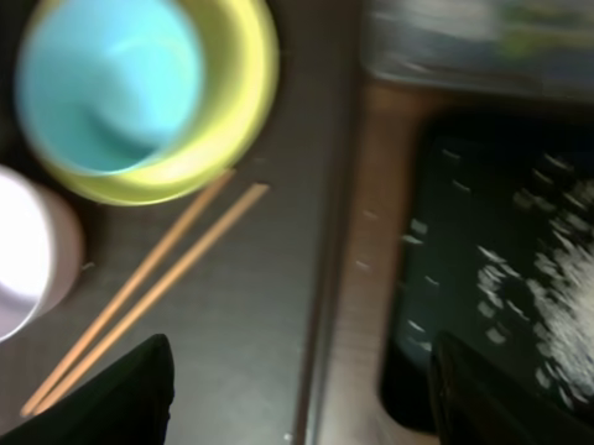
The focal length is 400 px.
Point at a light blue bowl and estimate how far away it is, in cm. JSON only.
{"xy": [111, 59], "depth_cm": 28.9}
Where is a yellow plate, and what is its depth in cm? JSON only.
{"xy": [235, 25], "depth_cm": 27.2}
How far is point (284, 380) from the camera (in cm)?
27.1
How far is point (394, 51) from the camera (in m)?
0.26
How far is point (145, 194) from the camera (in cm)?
28.2
